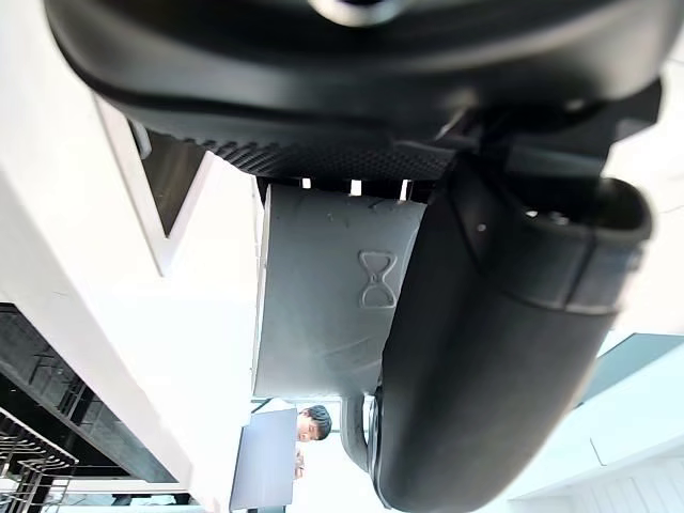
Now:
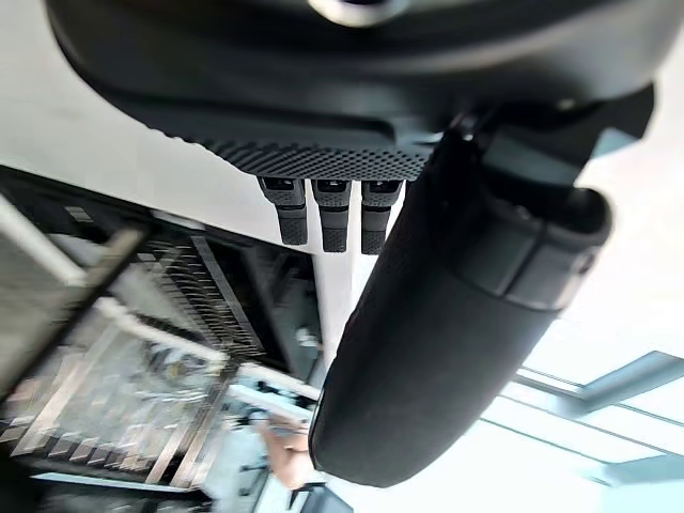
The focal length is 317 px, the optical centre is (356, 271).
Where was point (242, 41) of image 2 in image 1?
on the gripper
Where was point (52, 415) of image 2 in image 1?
out of view
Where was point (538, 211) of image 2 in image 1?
on the gripper
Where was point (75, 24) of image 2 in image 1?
on the gripper
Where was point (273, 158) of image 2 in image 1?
on the gripper
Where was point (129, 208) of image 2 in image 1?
out of view
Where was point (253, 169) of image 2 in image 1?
on the gripper
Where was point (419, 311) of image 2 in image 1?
on the gripper
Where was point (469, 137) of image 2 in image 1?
on the gripper
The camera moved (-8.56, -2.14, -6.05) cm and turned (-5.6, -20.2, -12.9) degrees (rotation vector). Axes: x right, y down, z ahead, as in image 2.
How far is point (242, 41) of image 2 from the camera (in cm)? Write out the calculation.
In image 1: it moves with the camera, so can't triangulate
Estimated depth ≈ 3.9 cm
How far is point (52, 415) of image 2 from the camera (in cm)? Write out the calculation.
In image 1: out of view, so can't triangulate
Estimated depth ≈ 34.0 cm
